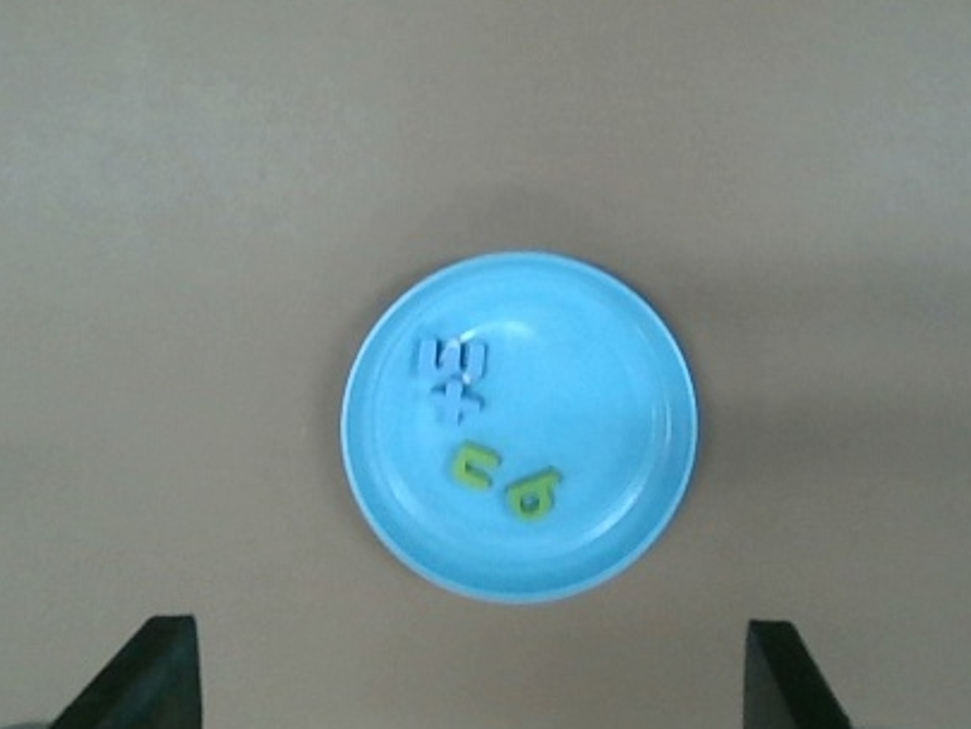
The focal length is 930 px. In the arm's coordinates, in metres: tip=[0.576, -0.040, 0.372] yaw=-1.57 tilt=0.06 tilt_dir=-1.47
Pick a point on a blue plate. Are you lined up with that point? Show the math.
Blue plate: pixel (519, 413)
Where the gripper would land: (477, 377)
Gap right in the image ≈ 0.024 m
Gap up in the image ≈ -0.022 m
Image right, in the arm's axes = (cos(yaw), sin(yaw)) = (cos(-1.57), sin(-1.57)) = (0.001, -1.000)
Image up, in the arm's axes = (-sin(yaw), cos(yaw)) = (1.000, 0.001)
Move = gap right * image right + gap up * image up = 0.024 * (0.001, -1.000) + (-0.022) * (1.000, 0.001) = (-0.022, -0.024) m
New position = tip + move = (0.576, -0.040) + (-0.022, -0.024) = (0.554, -0.064) m
Distance to move = sqrt((-0.022)^2 + (-0.024)^2) = 0.033 m
Lined up (within 0.02 m)? 0.033 >= 0.02, so no
